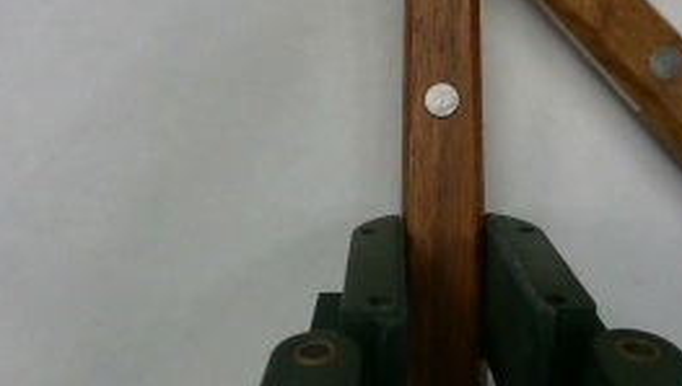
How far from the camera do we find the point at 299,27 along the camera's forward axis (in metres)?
0.119

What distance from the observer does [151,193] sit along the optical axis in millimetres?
119

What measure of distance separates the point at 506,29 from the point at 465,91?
3.7 centimetres

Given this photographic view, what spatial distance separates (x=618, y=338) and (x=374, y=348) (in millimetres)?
29

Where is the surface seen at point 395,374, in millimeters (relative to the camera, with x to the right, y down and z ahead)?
(7, 22, 66)

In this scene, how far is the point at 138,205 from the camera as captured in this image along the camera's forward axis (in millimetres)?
119

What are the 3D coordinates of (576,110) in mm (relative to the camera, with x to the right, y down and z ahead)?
(48, -17, 111)

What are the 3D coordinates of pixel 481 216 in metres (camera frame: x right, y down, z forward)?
(0.022, 0.004, 0.086)

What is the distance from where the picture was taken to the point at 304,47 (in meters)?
0.119

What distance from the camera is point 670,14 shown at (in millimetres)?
111

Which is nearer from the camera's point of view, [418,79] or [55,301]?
[418,79]

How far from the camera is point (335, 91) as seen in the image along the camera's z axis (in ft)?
0.384

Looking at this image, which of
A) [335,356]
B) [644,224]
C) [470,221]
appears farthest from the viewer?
[644,224]

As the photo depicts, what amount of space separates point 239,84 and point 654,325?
9.6 cm

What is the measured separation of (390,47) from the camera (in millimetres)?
117

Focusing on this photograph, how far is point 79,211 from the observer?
0.120 metres

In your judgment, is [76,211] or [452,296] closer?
[452,296]

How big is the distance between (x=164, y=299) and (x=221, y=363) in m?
0.017

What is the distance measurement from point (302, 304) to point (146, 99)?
2.09 inches

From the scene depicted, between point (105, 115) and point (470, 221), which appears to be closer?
point (470, 221)

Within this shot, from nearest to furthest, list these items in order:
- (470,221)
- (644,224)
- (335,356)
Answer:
(335,356)
(470,221)
(644,224)

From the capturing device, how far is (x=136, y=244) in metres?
0.118
